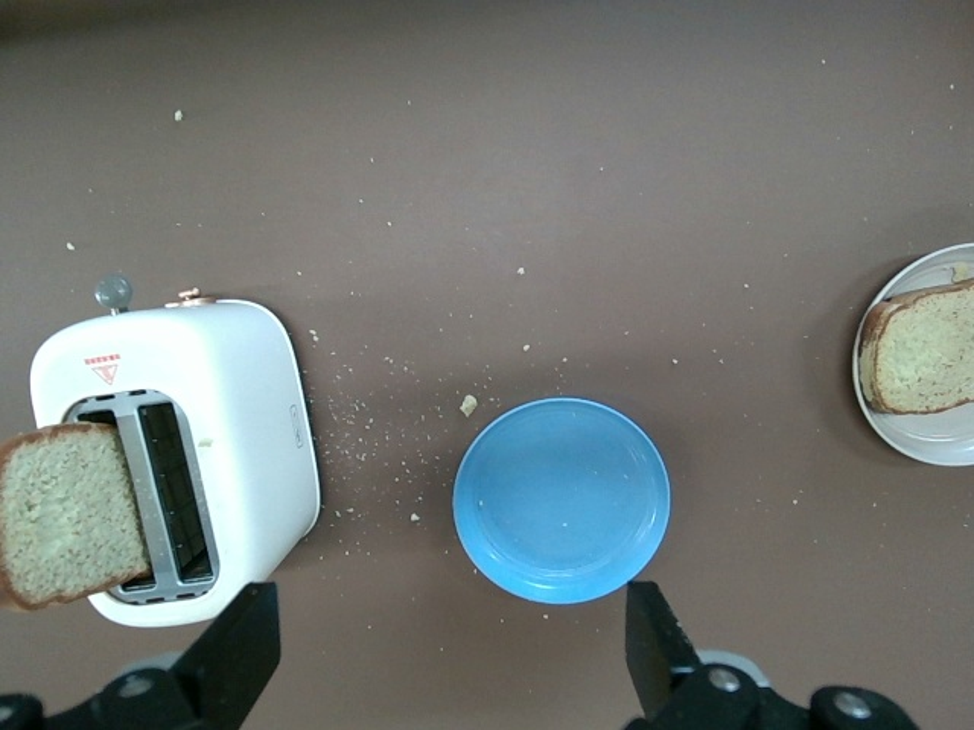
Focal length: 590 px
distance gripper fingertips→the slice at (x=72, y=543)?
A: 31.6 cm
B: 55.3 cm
A

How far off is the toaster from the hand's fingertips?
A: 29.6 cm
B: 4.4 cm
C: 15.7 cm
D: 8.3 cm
A

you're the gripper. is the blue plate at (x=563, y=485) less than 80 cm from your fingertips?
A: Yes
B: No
A

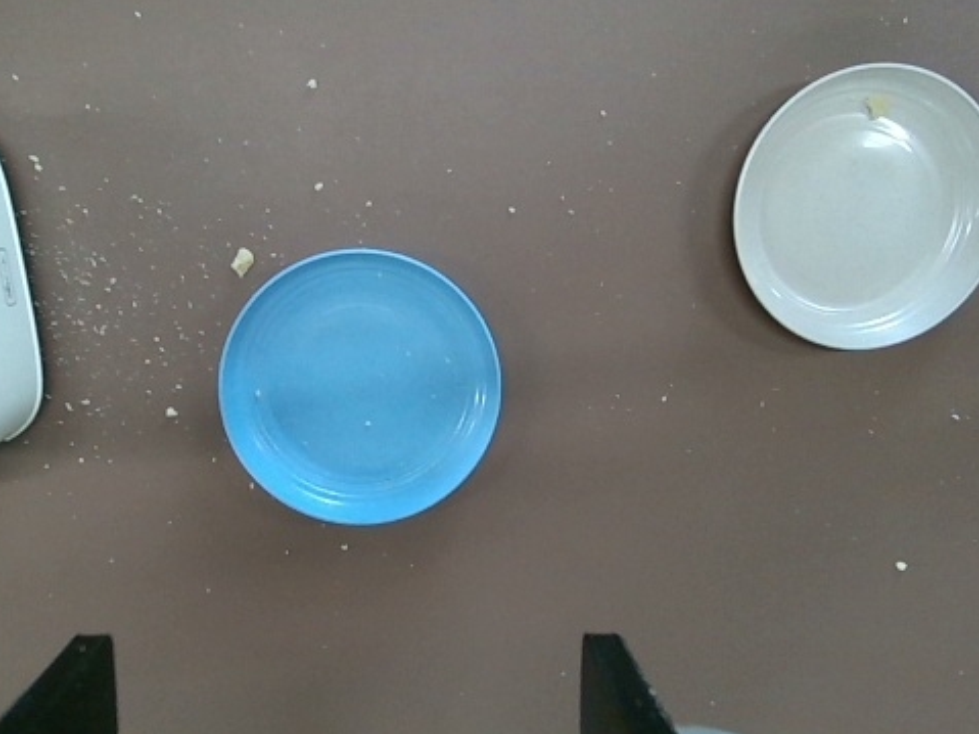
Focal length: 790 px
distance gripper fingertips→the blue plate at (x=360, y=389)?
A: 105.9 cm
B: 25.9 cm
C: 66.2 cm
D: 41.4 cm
D

